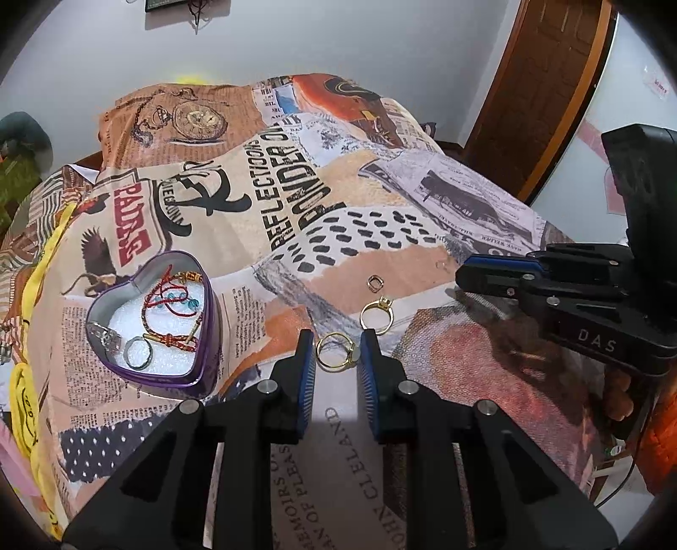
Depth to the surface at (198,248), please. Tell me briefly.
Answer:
About 20.3 cm from the camera.
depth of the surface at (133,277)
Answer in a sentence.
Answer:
Its depth is about 14.8 cm.
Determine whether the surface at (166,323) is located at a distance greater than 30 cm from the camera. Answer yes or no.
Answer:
no
